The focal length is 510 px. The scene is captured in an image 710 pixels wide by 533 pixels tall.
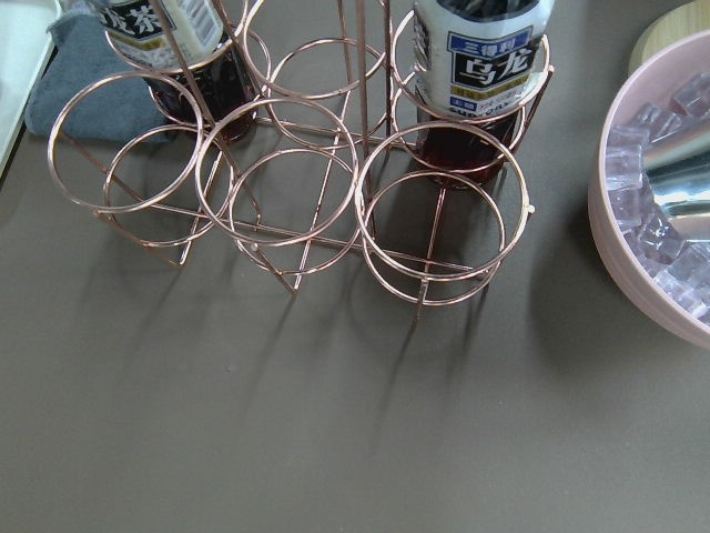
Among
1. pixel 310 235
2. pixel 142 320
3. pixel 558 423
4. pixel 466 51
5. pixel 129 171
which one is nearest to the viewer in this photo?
pixel 466 51

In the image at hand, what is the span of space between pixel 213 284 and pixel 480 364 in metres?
0.20

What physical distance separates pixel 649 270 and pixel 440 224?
0.14 meters

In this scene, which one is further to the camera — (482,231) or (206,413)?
(482,231)

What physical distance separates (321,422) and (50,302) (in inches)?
8.67

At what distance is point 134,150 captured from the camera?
41.1cm

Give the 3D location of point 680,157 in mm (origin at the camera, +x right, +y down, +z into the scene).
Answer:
(187, -62, 295)

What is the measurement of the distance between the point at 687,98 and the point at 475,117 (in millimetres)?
162

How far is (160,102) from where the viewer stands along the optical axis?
1.177 ft

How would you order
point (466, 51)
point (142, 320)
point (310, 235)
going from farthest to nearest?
1. point (142, 320)
2. point (310, 235)
3. point (466, 51)

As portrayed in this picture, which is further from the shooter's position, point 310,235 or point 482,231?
point 482,231

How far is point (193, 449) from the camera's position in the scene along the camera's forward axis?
1.127ft

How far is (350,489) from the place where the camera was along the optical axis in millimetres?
331

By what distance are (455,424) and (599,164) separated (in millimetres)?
183

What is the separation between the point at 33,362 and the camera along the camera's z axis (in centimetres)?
36.7

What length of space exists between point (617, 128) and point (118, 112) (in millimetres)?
364

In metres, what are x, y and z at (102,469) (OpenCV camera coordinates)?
(-0.170, 0.137, 0.344)

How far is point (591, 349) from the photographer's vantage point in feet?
1.13

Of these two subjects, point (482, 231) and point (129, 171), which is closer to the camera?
point (482, 231)

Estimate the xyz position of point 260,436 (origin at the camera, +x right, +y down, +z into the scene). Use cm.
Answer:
(-6.4, 11.5, 34.3)

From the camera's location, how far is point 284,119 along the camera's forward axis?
1.349 feet

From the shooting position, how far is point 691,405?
1.088 ft

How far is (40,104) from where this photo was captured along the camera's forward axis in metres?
0.41
